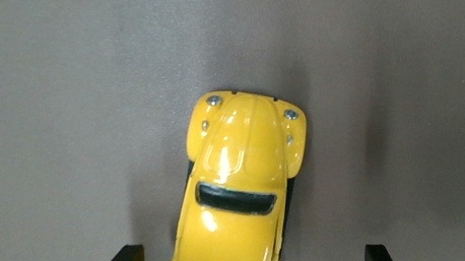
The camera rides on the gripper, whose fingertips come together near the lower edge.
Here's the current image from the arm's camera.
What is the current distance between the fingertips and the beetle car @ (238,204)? Something like 34 mm.
